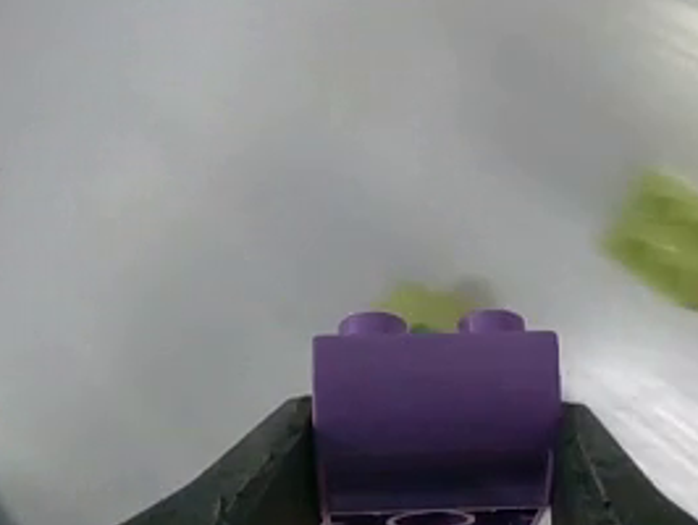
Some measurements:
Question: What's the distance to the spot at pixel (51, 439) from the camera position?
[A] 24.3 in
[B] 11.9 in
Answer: [A] 24.3 in

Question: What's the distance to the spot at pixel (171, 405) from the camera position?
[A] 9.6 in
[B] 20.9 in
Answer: [B] 20.9 in

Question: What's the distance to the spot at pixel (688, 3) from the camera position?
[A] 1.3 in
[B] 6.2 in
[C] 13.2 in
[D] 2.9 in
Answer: [C] 13.2 in

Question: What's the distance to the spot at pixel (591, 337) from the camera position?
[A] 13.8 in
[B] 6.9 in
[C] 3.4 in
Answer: [A] 13.8 in

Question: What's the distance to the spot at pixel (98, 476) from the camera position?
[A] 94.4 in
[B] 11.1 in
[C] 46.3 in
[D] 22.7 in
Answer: [D] 22.7 in

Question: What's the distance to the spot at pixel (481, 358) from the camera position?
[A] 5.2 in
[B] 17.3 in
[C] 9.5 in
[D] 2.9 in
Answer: [A] 5.2 in

